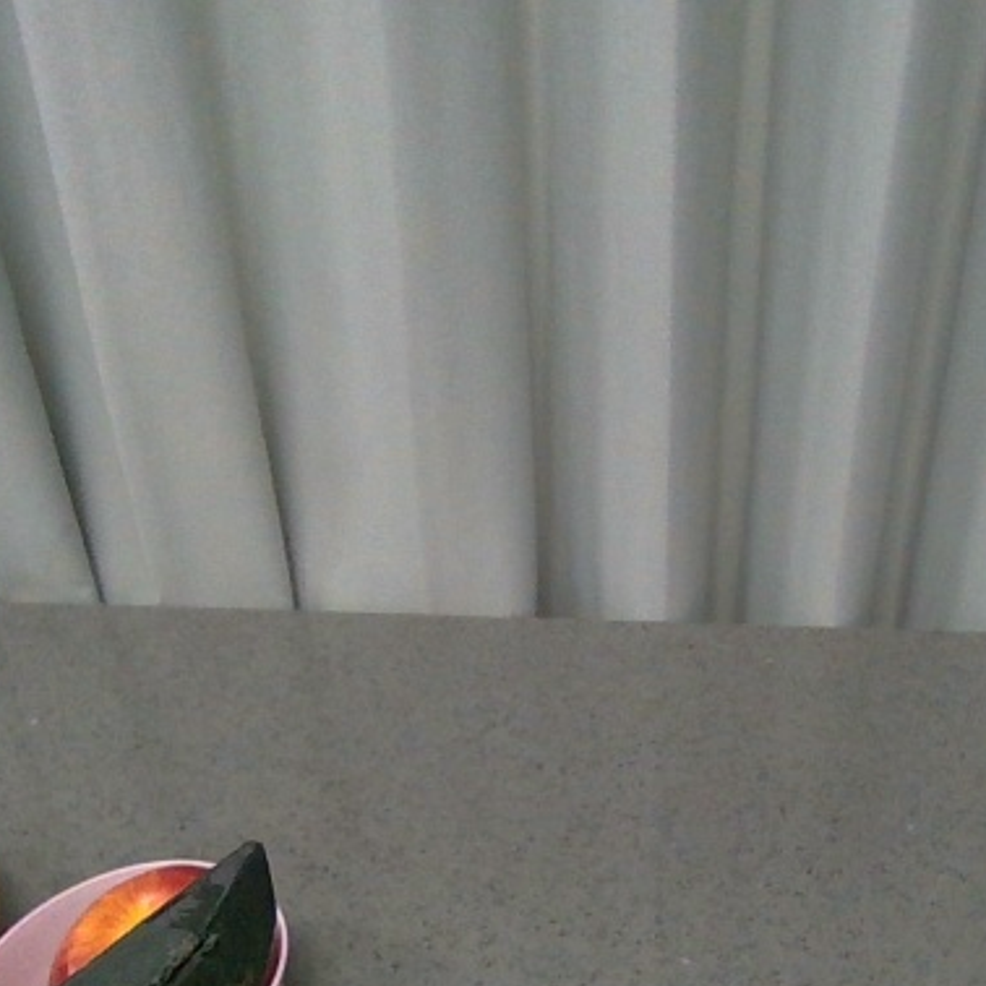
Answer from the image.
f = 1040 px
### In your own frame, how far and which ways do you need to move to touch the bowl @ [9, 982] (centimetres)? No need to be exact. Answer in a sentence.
I'd say 24 centimeters to the left, 25 centimeters down and 21 centimeters forward.

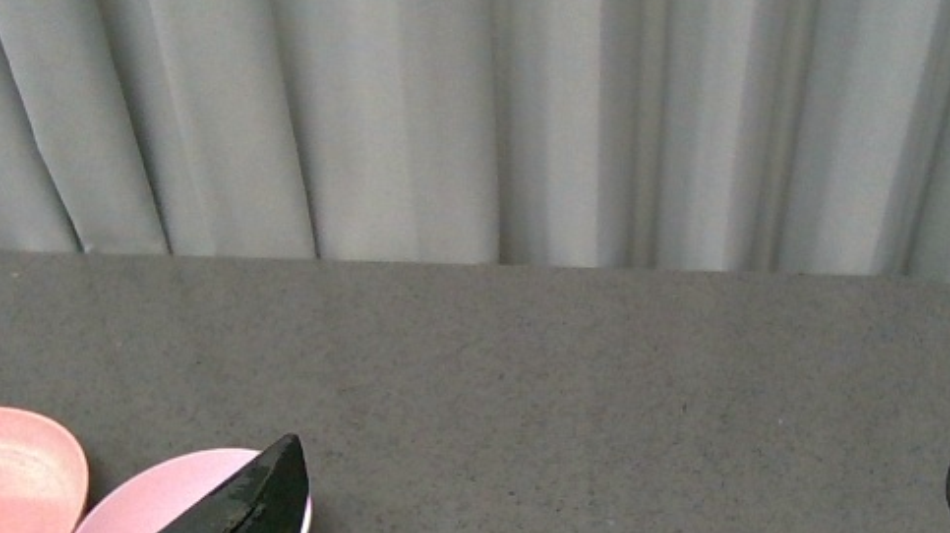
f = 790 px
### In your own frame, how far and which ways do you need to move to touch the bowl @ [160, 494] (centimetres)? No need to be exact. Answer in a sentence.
I'd say 22 centimeters to the left, 25 centimeters down and 24 centimeters forward.

